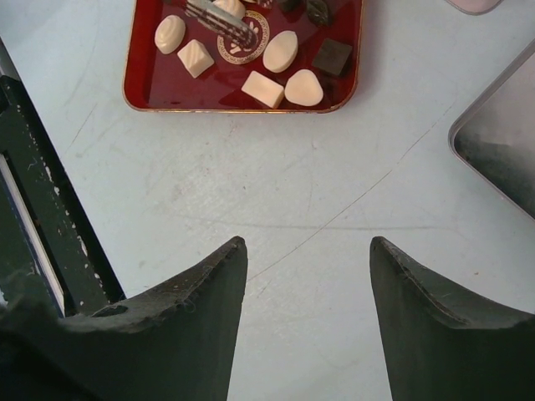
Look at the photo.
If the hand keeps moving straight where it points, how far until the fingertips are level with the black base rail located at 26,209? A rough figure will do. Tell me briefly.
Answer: 171 millimetres forward.
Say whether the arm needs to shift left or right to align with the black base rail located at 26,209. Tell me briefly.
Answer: The black base rail located at 26,209? left.
